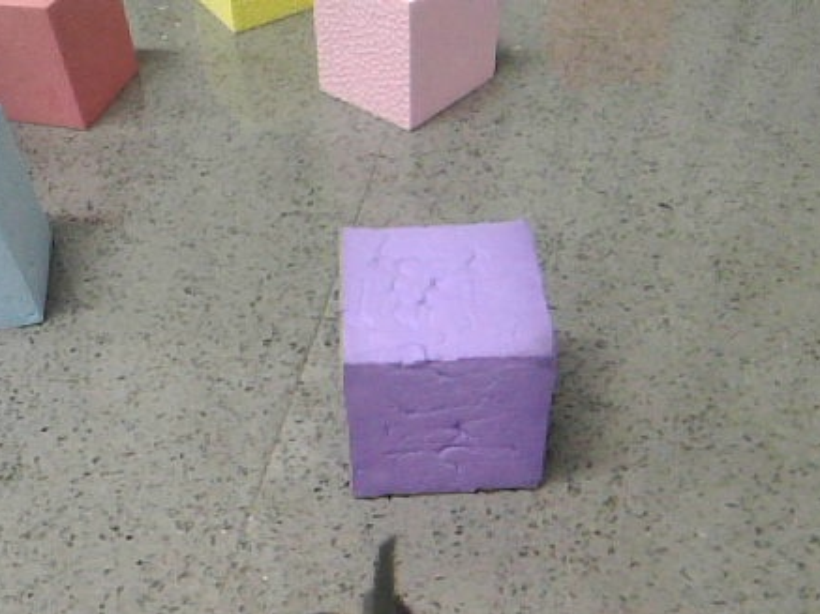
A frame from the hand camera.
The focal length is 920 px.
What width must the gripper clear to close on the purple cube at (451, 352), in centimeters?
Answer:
It's about 5.6 cm across.
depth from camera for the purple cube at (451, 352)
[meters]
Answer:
0.247 m.
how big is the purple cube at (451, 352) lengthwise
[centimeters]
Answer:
I'd say 8.1 cm.
